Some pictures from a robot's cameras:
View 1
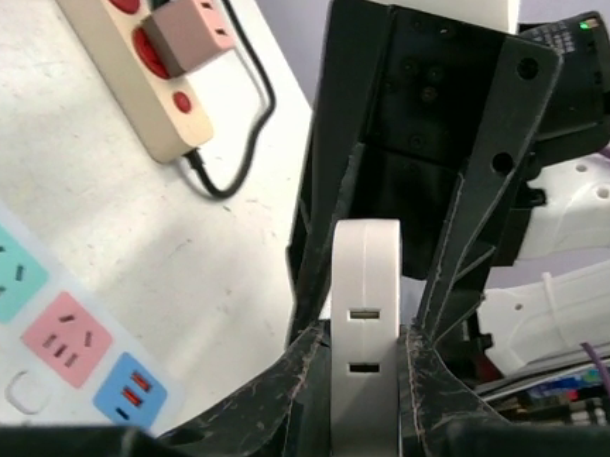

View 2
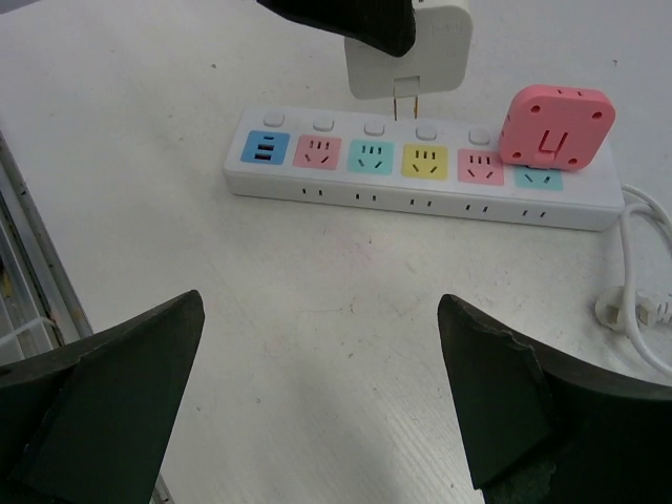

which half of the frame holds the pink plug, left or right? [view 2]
right

